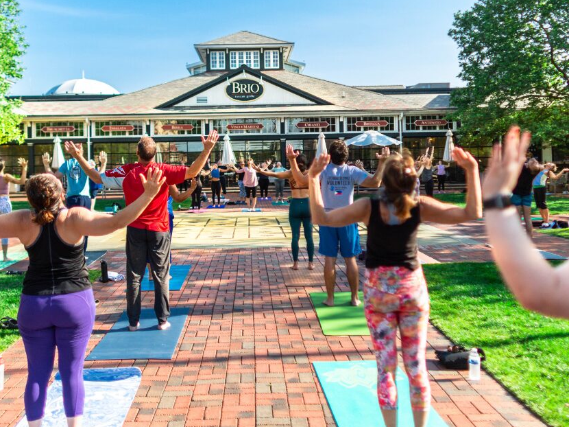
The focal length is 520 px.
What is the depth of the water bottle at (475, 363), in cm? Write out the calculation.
Edge pixels: (474, 347), (474, 382)
True span ≈ 31.1 cm
Span in the image = 382 - 347 = 35 px
Depth = focal length × true span / span in the image = 520 × 31.1 / 35 = 462.1 cm
